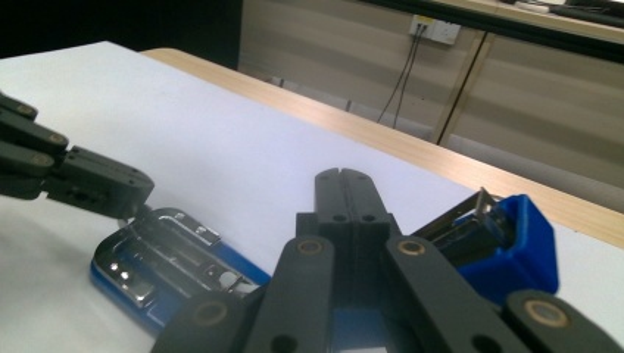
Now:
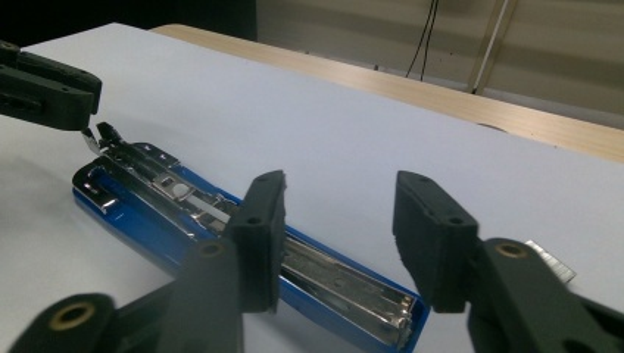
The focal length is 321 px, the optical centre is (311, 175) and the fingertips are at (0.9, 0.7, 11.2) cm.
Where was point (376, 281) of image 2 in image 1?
out of view
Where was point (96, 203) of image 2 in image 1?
[128, 293]
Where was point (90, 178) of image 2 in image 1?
[115, 255]
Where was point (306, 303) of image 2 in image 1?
out of view
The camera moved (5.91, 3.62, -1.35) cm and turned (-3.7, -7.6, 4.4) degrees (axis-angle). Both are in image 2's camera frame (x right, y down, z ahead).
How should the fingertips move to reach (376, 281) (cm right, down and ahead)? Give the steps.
In image 1: out of view, so can't triangulate
Estimated depth: about 11.8 cm
Right of the camera = (x - centre x) * depth / focal length = (376 - 311) * 11.8 / 321 = 2.4 cm
Down from the camera = (y - centre y) * depth / focal length = (281 - 175) * 11.8 / 321 = 3.9 cm
From the fingertips = (right, down, depth) - fingertips = (2.4, 3.9, 11.8) - (0.9, 0.7, 11.2) = (1.5, 3.2, 0.6) cm
Is that point where the fingertips would close? no
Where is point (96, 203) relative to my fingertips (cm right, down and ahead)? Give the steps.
In image 1: (128, 293)
Lens distortion: small
Corrected for the turn = (128, 293) rotated by (3.7, 7.6, -4.4) degrees = (192, 275)
Disparity in x = 192 - 96 = 96 px
Pixels from centre = 192 - 311 = -119 px
Depth = (focal length * move right - pixels from centre * move ahead) / disparity = (321 * 5.91 - (-119) * (-1.35)) / 96 = (1897.11 - 160.65) / 96 = 1736.46 / 96 = 18.1 cm
Right of the camera: about -12.3 cm
Down from the camera: about 1.6 cm
From the fingertips = (right, down, depth) - fingertips = (-12.3, 1.6, 18.1) - (0.9, 0.7, 11.2) = (-13.2, 0.9, 6.9) cm
Is that point where the fingertips would close? no
